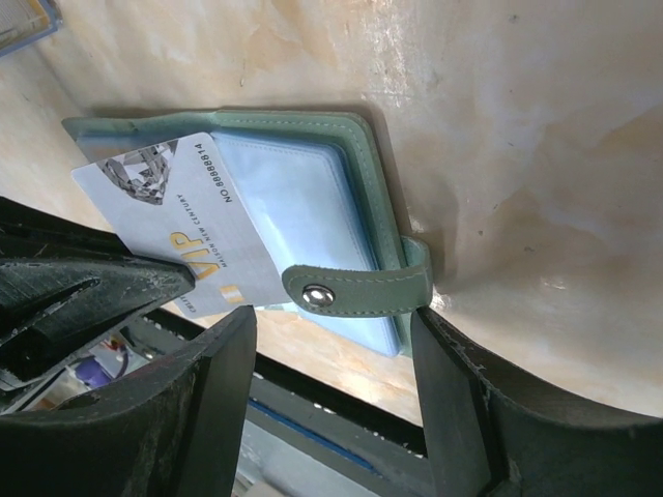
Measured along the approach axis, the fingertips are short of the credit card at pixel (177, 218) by 3.5 centimeters.
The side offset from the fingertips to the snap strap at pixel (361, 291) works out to 0.8 centimeters to the right.
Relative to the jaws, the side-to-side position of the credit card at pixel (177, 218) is 5.8 centimeters to the left.
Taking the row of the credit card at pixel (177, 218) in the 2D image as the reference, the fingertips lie below it.
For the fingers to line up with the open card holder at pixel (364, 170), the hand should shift 0.9 centimeters to the right.
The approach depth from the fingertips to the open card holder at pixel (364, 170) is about 1.3 centimeters.
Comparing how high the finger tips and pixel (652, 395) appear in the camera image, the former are higher.
